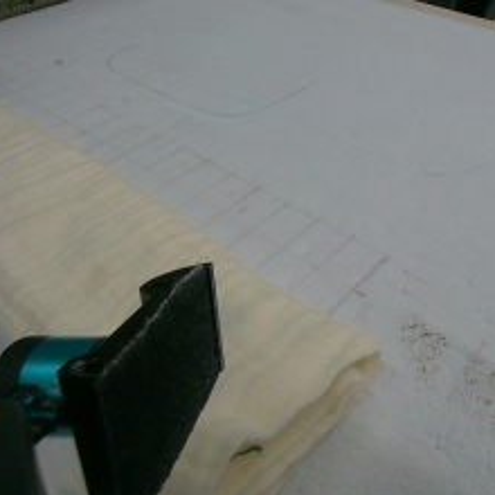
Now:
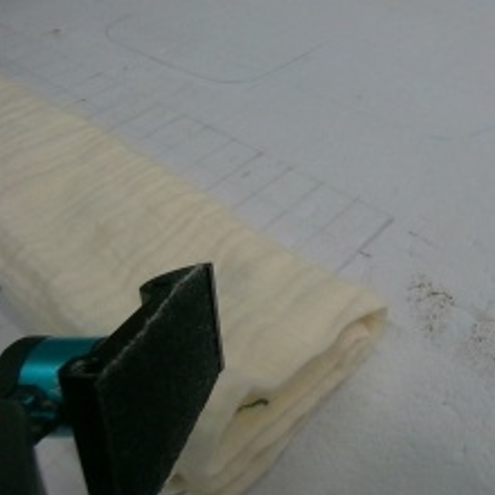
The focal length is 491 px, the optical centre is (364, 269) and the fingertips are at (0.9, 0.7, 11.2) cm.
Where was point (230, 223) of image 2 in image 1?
[226, 264]
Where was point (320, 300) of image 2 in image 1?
[314, 345]
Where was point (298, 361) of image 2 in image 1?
[292, 408]
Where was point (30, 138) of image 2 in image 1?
[30, 174]
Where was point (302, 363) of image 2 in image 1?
[296, 410]
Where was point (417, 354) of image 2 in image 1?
[410, 397]
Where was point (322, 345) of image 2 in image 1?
[317, 391]
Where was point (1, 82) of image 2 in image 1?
[3, 115]
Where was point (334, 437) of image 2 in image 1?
[326, 482]
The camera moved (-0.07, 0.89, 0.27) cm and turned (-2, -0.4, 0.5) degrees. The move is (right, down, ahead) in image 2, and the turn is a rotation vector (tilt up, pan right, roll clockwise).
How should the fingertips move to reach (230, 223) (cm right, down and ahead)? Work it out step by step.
In image 1: (226, 264)
Lens distortion: small
Without the rotation = (226, 264) rotated by (2, 0.4, -0.5) degrees = (229, 248)
Shift in y = 248 − 223 = 25 px
Pixels from centre = 248 − 269 = -21 px
Depth = (focal length × move down − pixels from centre × move ahead) ÷ shift = (491 × 0.89 − (-21) × 0.27) ÷ 25 = (436.99 − (-5.67)) ÷ 25 = 442.66 ÷ 25 = 17.7 cm
Right of the camera = (x − centre x) × depth ÷ focal length = (230 − 364) × 17.7 ÷ 491 = -4.8 cm
Down from the camera = (y − centre y) × depth ÷ focal length = (223 − 269) × 17.7 ÷ 491 = -1.7 cm
Offset = (right, down, depth) − fingertips = (-4.8, -1.7, 17.7) − (0.9, 0.7, 11.2) = (-5.7, -2.4, 6.5) cm
Between the fingers? no
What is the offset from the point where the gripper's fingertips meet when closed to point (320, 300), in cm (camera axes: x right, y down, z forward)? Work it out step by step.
In image 1: (314, 345)
Lens distortion: small
Without the rotation = (314, 345) rotated by (2, 0.4, -0.5) degrees = (318, 328)
Shift in y = 328 − 300 = 28 px
Pixels from centre = 328 − 269 = 59 px
Depth = (focal length × move down − pixels from centre × move ahead) ÷ shift = (491 × 0.89 − 59 × 0.27) ÷ 28 = (436.99 − 15.93) ÷ 28 = 421.06 ÷ 28 = 15.0 cm
Right of the camera = (x − centre x) × depth ÷ focal length = (320 − 364) × 15.0 ÷ 491 = -1.3 cm
Down from the camera = (y − centre y) × depth ÷ focal length = (300 − 269) × 15.0 ÷ 491 = 0.9 cm
Offset = (right, down, depth) − fingertips = (-1.3, 0.9, 15.0) − (0.9, 0.7, 11.2) = (-2.2, 0.2, 3.8) cm
Between the fingers? no
